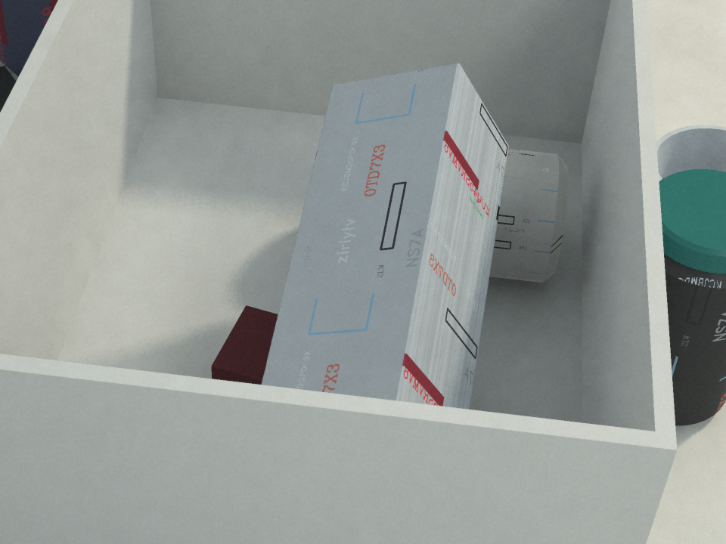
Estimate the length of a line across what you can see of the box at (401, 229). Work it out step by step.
True span ≈ 9.9 cm
Opposite edges: (302, 215), (494, 244)
Span in the image = √((494 − 302)² + (244 − 215)²) = 194 px
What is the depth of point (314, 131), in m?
0.88
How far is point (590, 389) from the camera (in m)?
0.70
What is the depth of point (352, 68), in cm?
86.7
